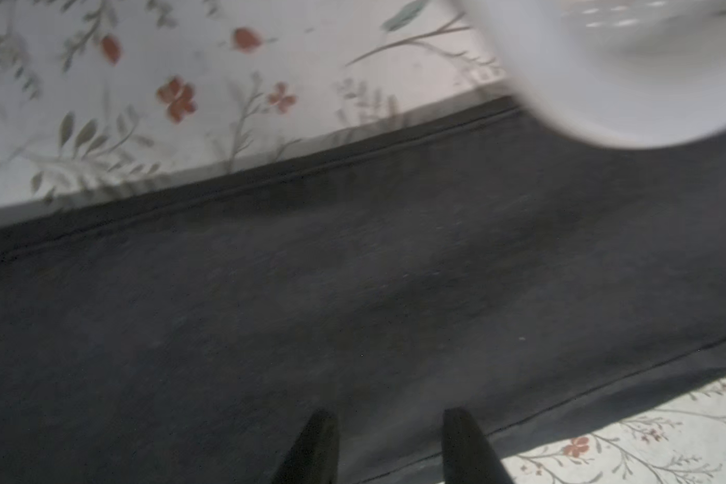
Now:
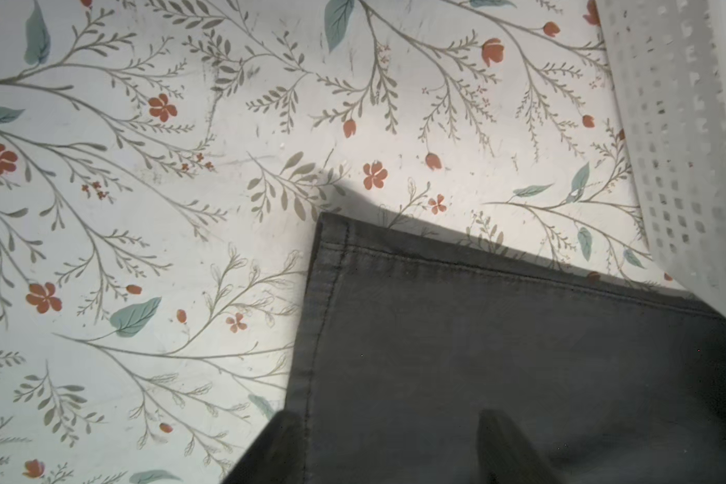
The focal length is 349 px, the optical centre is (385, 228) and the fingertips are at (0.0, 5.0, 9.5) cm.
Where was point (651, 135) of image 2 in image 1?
out of view
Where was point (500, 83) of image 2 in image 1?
out of view
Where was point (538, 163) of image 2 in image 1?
out of view
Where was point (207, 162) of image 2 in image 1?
out of view
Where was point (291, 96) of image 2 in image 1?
[15, 43]
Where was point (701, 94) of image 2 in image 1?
out of view
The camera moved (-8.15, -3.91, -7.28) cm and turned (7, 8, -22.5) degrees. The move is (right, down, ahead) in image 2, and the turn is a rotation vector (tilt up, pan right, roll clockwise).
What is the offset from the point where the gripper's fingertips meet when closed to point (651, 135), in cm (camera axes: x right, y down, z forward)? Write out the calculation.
Match in image 1: out of view, so can't triangulate
Depth by eye ≈ 20.4 cm
Right of the camera ≈ 15.6 cm
Down from the camera ≈ -5.1 cm
Offset = (right, down, depth) - fingertips = (15.6, -5.1, 20.4) - (0.0, 5.0, 9.5) = (15.6, -10.1, 10.9) cm
Between the fingers? no
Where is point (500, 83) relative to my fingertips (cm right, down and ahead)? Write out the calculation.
Match in image 1: out of view, so can't triangulate
Depth by eye ≈ 22.5 cm
Right of the camera ≈ 7.4 cm
Down from the camera ≈ -8.8 cm
Offset = (right, down, depth) - fingertips = (7.4, -8.8, 22.5) - (0.0, 5.0, 9.5) = (7.4, -13.8, 13.0) cm
Between the fingers? no
